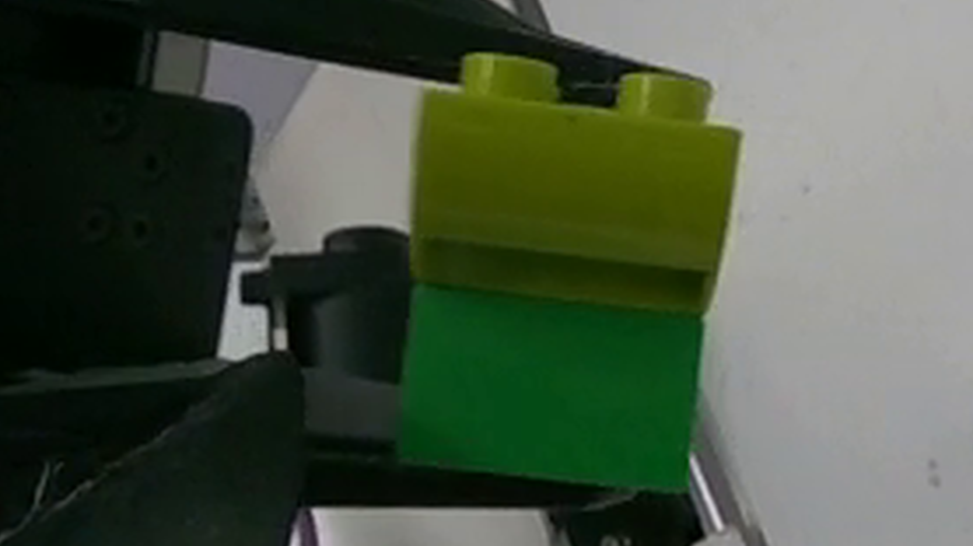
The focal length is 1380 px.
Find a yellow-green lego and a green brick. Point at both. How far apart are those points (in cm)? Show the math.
Yellow-green lego: at (547, 201), depth ≈ 13.8 cm
Green brick: at (572, 393), depth ≈ 15.0 cm
Difference in the image plane ≈ 2.1 cm
Depth difference = 15.0 − 13.8 = 1.2 cm
Total distance = √(difference in the image plane² + depth difference²) = √(2.1² + 1.2²) = 2.4 cm
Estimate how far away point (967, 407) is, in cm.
44.9
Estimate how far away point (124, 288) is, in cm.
19.6
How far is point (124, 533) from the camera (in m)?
0.10
